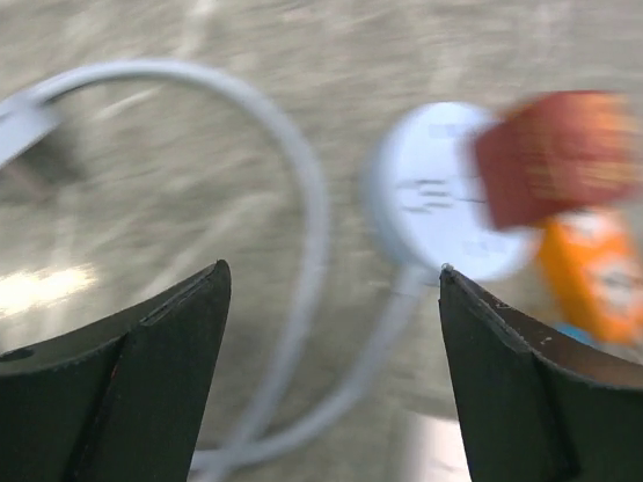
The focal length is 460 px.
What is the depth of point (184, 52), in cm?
22.3
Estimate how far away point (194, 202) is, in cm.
21.0
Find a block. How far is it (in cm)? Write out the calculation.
Pixel: (563, 153)
Edges: (541, 97), (572, 208)
Apparent size = sqrt((572 - 541)^2 + (208 - 97)^2) = 115 px
Real size: about 5.1 cm
Distance = focal length * real size / apparent size = 460 * 5.1 / 115 = 20.4 cm
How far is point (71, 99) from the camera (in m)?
0.196
